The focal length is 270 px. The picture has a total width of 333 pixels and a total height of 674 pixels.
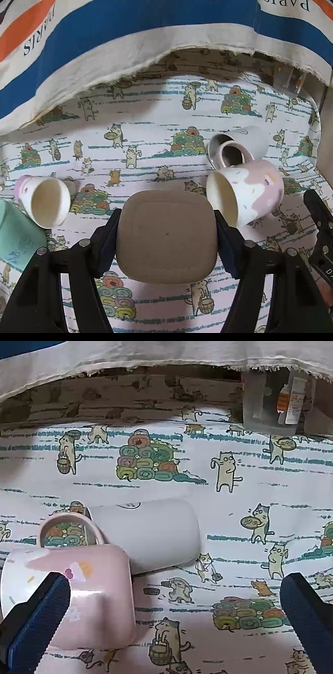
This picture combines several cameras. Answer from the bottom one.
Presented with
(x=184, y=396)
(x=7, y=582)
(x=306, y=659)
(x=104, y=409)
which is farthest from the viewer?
(x=184, y=396)

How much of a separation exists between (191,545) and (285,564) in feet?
0.484

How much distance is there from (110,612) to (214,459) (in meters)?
0.223

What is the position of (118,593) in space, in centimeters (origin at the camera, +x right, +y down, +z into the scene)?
(-3.1, 5.6, 16.8)

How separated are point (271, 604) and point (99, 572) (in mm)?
183

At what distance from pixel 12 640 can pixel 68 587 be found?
0.151 ft

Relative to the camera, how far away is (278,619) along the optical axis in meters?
0.234

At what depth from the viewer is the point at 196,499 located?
337 mm

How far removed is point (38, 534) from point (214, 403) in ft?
1.133

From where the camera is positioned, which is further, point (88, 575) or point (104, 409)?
point (104, 409)

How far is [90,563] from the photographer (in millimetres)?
177

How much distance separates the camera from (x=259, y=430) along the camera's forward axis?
1.036 feet

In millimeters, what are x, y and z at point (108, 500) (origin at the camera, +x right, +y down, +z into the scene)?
(-74, -8, 340)

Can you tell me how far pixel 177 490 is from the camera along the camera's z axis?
33.4 centimetres

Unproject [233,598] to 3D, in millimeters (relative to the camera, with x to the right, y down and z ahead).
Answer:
(72, 98, 276)

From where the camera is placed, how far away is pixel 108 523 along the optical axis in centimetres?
25.3

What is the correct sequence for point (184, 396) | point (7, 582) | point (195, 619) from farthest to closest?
point (184, 396) → point (195, 619) → point (7, 582)

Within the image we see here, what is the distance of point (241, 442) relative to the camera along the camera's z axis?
12.35 inches

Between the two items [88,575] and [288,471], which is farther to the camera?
[288,471]

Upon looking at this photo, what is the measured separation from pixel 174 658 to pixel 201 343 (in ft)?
1.117

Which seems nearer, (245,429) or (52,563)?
(52,563)

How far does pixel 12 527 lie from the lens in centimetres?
34.8

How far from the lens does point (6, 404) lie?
40.2cm
